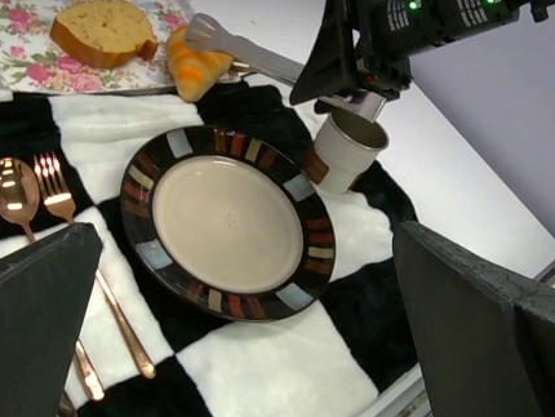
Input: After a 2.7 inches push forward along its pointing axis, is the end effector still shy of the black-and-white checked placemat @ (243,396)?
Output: Nope
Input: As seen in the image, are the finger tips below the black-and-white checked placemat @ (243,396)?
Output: Nope.
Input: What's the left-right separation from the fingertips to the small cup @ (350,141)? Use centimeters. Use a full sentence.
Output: The lateral offset of the small cup @ (350,141) from the gripper fingertips is 10.0 centimeters right.
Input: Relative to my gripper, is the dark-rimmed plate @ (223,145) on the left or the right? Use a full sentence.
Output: To bring the tool in line with the dark-rimmed plate @ (223,145), nudge it left.
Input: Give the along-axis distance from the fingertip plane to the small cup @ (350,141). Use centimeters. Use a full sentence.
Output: The gripper's remaining advance to be level with the small cup @ (350,141) is 28.9 centimeters.
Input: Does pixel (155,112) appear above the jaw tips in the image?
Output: Yep.
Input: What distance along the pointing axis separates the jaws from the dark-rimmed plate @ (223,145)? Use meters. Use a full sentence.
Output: Along the gripper's pointing direction, the dark-rimmed plate @ (223,145) lies ahead of the fingertips by 0.288 meters.
